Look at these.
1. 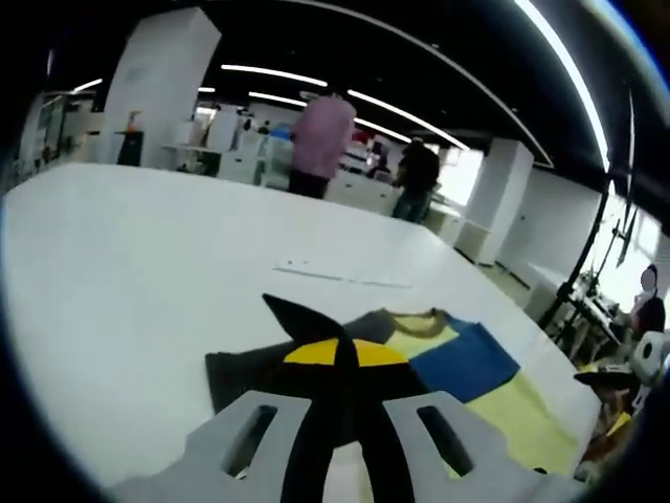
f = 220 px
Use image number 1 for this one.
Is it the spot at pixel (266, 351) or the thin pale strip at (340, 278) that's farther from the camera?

The thin pale strip at (340, 278)

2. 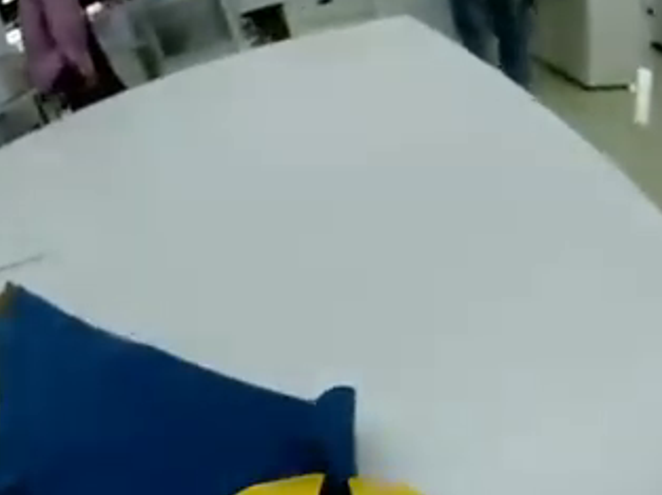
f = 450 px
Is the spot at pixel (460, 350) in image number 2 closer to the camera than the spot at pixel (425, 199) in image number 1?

Yes

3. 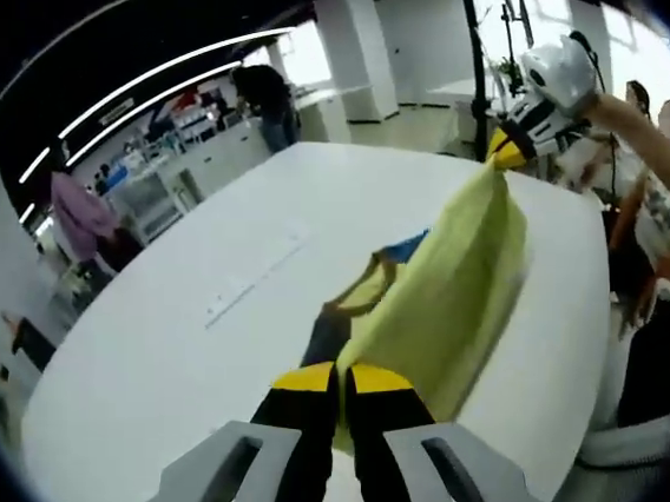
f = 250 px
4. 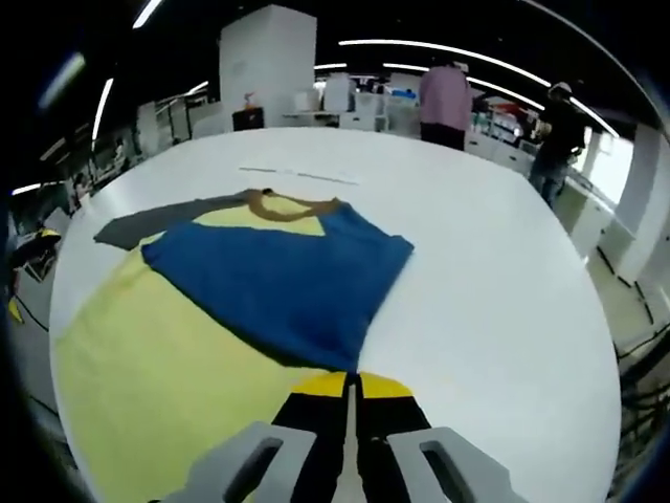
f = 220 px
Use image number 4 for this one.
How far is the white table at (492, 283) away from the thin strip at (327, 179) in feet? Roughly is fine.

About 1 foot

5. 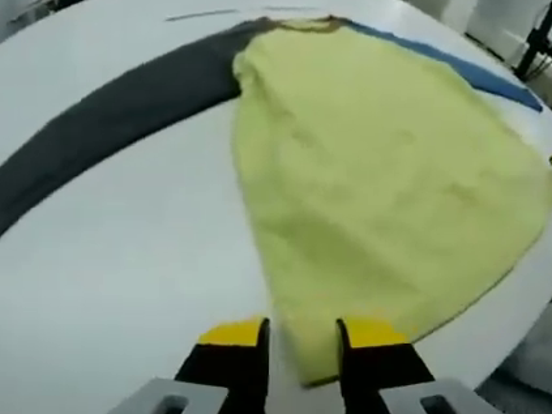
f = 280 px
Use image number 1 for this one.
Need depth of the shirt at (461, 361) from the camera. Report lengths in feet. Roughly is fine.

About 1 foot

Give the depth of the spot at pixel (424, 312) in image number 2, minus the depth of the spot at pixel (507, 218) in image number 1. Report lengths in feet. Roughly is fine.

-11 feet

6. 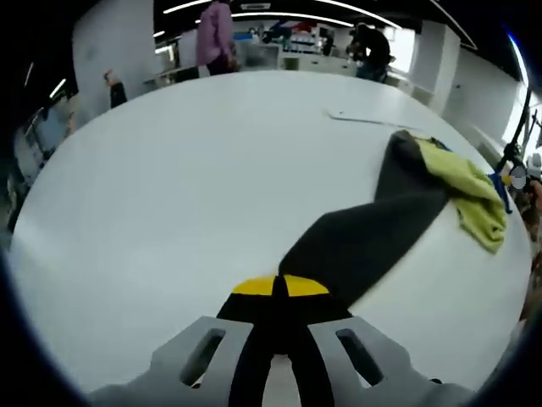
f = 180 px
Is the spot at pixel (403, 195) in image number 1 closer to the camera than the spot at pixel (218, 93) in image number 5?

No

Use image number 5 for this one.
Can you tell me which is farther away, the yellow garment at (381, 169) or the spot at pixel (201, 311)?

The yellow garment at (381, 169)

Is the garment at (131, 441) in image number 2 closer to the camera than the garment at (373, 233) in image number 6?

No

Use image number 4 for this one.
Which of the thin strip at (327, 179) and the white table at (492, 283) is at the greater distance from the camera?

The thin strip

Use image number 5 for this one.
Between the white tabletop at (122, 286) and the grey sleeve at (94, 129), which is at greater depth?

The grey sleeve

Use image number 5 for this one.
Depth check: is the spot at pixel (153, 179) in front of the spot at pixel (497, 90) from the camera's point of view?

Yes

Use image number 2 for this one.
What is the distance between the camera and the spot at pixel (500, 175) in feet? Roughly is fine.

About 1 foot

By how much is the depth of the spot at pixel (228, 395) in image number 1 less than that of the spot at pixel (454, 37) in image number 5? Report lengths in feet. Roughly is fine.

1 foot

